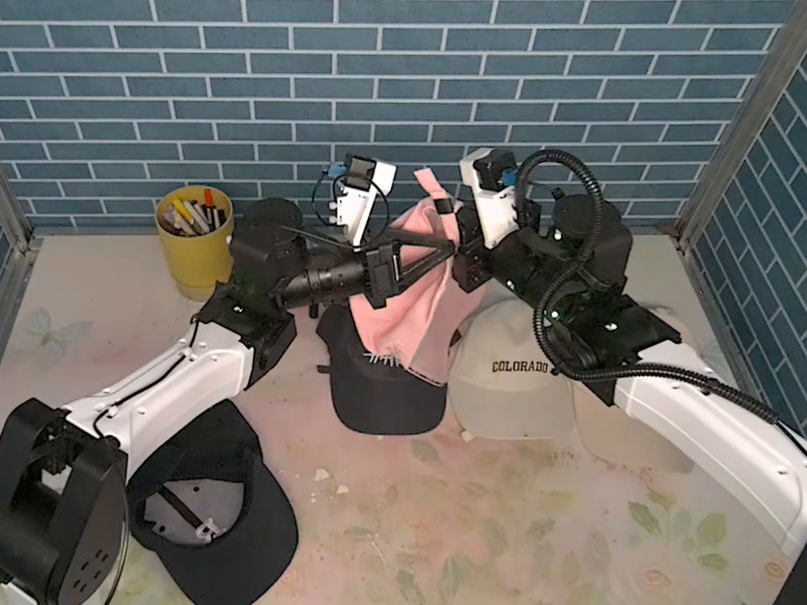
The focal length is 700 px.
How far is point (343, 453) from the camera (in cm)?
96.8
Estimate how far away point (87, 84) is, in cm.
104.4
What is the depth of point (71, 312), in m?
1.12
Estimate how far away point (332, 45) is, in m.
0.99
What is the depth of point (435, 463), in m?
0.96
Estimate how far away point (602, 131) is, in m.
1.11
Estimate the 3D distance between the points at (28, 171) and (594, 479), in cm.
100.0
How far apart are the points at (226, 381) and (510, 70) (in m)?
0.68
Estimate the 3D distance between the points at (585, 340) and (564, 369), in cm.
3.1
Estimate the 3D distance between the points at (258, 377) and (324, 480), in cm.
32.1
